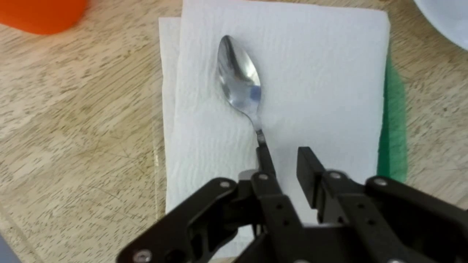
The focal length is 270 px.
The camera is one hundred ninety-four millimetres above the table.
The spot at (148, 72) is zero millimetres above the table.
